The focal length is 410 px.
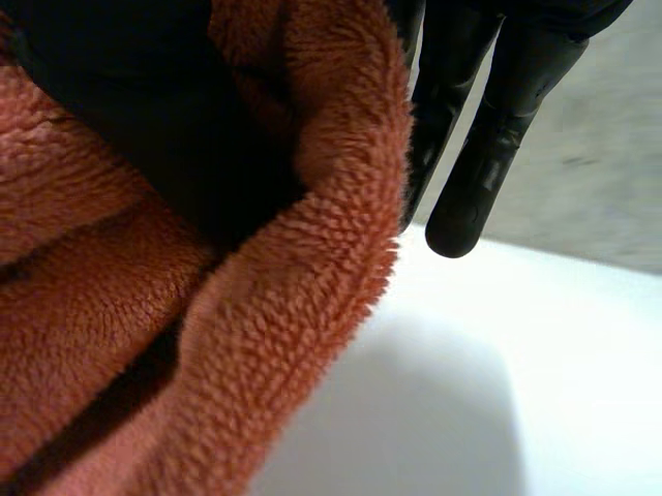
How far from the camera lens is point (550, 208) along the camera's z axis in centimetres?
47.3

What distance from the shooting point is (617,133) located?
43.3 centimetres

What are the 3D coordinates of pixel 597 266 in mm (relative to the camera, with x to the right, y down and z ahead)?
(276, 22, 413)

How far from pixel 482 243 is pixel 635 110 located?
0.683ft

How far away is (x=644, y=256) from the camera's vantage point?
0.454m

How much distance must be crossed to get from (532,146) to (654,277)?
0.603 feet

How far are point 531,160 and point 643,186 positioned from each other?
117mm

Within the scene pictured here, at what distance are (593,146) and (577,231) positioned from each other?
97 millimetres

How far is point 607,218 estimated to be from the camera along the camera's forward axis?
45.7 centimetres

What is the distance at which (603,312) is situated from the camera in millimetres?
300

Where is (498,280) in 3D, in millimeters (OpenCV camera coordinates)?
(141, 30, 335)

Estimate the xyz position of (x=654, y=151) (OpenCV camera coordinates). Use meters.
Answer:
(0.345, -0.099, 0.426)

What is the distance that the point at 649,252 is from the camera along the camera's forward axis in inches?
17.77

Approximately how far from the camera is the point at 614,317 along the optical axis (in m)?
0.295

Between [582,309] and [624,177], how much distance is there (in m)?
0.230

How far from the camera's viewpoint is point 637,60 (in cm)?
41.2

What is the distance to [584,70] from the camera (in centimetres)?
42.8

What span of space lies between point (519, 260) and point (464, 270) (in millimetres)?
94
